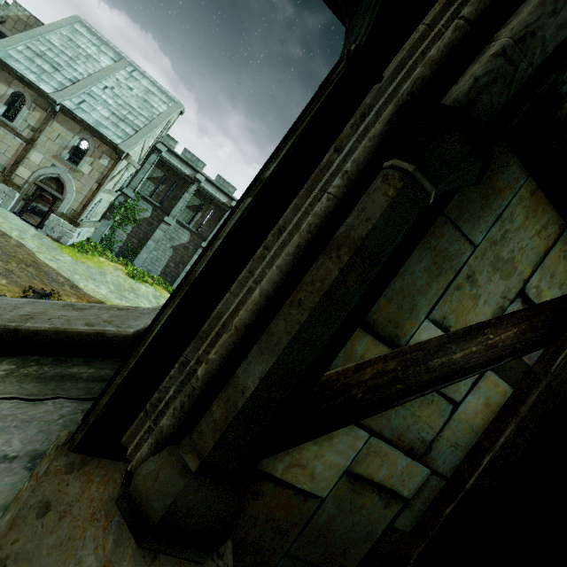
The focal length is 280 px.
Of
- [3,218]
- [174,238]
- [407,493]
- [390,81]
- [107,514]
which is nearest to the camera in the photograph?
[107,514]

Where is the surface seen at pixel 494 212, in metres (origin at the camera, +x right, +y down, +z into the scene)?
(1.04, -0.35, 1.39)

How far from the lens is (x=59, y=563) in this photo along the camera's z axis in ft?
2.52

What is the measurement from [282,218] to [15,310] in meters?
1.98

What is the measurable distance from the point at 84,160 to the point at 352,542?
77.6ft

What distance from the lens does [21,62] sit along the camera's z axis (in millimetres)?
17109

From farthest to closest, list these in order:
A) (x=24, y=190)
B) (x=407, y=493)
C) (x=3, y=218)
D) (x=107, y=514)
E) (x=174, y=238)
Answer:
(x=174, y=238)
(x=24, y=190)
(x=3, y=218)
(x=407, y=493)
(x=107, y=514)

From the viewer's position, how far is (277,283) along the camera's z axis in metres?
0.97

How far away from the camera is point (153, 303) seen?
2011 centimetres

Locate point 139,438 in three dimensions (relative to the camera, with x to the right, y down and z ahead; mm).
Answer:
(-539, 582, 1061)

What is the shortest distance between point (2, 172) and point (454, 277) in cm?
2549

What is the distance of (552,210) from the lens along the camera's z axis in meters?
1.48

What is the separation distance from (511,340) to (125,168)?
24921 mm

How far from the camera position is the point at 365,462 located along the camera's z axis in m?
1.56

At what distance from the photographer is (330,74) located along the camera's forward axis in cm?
119

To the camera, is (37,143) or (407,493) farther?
(37,143)

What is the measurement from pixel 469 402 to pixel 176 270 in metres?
26.2

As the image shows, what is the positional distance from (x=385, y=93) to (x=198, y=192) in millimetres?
26326

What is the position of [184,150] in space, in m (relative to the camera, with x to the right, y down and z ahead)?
(-9.51, -12.84, 27.30)

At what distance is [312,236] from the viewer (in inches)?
38.2

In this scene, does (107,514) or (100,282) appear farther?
(100,282)

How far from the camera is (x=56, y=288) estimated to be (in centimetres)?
1417
